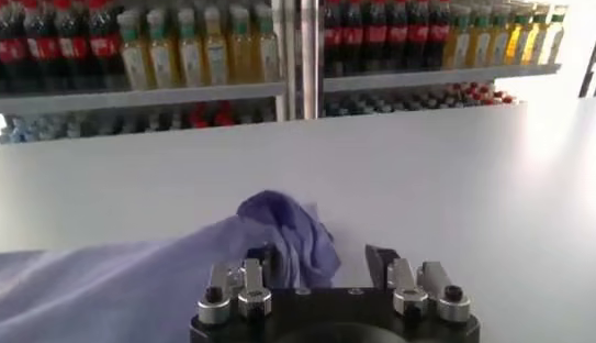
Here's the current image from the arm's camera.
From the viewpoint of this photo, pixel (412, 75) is 1128 mm away.
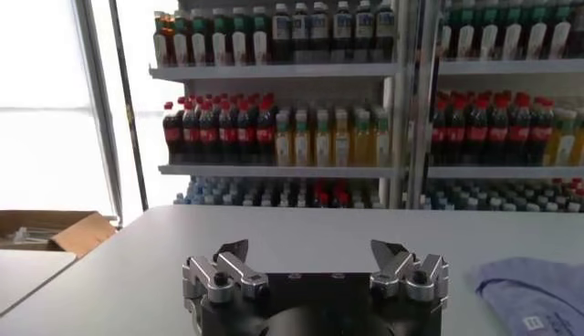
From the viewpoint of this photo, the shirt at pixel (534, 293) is 360 mm away.
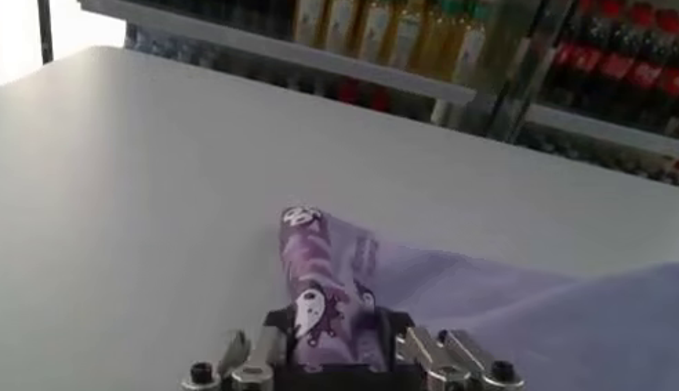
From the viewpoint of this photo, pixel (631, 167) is 1352 mm away.
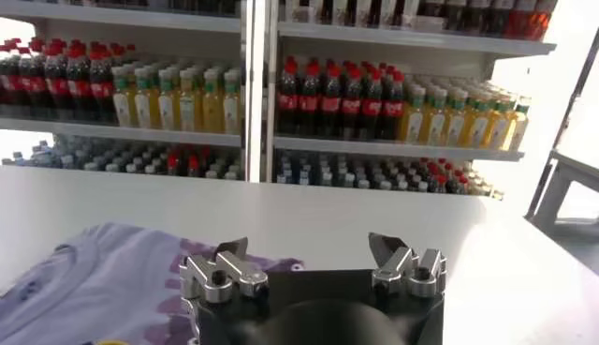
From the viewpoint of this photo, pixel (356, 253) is 386 mm away.
